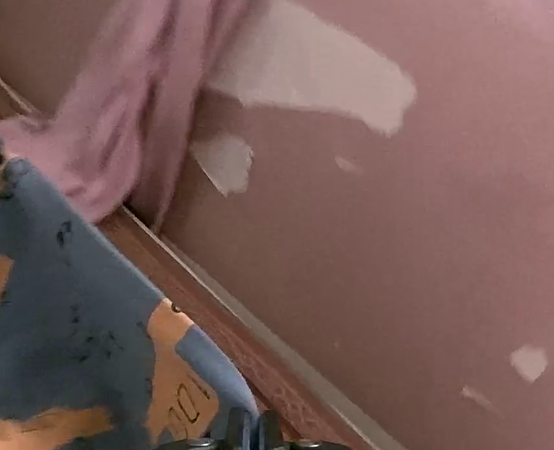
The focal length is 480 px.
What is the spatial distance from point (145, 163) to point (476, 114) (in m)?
0.34

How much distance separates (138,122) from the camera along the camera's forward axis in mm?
499

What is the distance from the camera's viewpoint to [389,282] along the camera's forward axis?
0.40 metres

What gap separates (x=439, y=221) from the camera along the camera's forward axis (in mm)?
379

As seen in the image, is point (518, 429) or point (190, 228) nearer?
point (518, 429)

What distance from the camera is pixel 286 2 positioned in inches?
18.77

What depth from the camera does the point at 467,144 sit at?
0.37 m

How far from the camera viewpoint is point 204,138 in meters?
0.53

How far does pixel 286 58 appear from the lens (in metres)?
0.47

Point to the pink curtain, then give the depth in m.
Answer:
(144, 73), 0.486 m

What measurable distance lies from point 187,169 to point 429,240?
11.35 inches

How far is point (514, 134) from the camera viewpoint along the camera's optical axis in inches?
13.52

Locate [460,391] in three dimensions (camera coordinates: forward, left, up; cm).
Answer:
(35.6, -15.2, -13.1)

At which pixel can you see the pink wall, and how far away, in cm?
(474,249), 36.0 cm

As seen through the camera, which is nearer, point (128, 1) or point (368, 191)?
point (368, 191)

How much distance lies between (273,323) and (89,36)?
0.55m

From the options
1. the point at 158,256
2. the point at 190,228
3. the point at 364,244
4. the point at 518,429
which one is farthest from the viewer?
the point at 190,228

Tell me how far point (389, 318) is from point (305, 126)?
0.20m

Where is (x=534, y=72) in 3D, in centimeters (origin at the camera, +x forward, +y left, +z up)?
(33.3, -20.4, 12.9)
